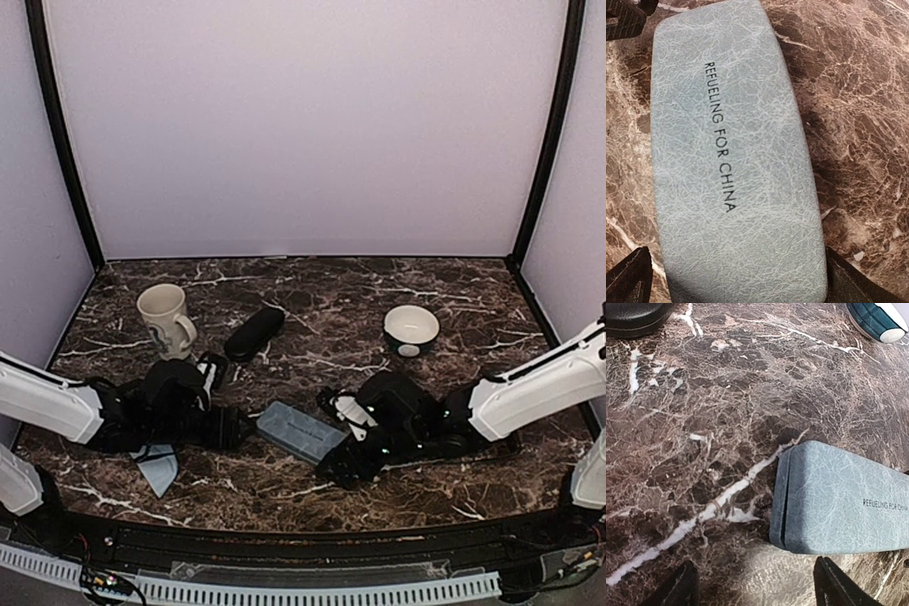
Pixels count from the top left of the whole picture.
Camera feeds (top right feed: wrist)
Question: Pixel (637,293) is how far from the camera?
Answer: Roughly 2.9 inches from the viewpoint.

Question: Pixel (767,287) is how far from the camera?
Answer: Roughly 2.7 inches from the viewpoint.

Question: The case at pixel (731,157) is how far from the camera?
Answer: Roughly 3.2 inches from the viewpoint.

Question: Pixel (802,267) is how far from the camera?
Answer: Roughly 2.8 inches from the viewpoint.

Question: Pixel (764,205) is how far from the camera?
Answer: Roughly 3.0 inches from the viewpoint.

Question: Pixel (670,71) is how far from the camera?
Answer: Roughly 3.7 inches from the viewpoint.

